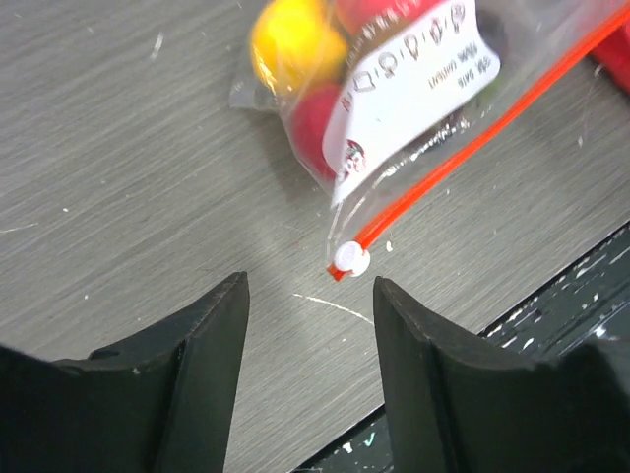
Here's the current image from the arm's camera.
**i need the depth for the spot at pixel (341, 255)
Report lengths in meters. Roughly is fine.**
0.19 m

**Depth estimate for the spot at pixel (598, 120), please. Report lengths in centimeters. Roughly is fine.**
40 cm

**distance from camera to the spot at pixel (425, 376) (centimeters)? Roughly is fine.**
8 cm

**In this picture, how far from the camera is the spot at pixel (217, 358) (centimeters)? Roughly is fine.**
10 cm

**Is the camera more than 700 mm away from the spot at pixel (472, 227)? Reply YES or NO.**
NO

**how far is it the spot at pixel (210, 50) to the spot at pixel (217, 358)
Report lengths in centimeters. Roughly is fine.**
32 cm

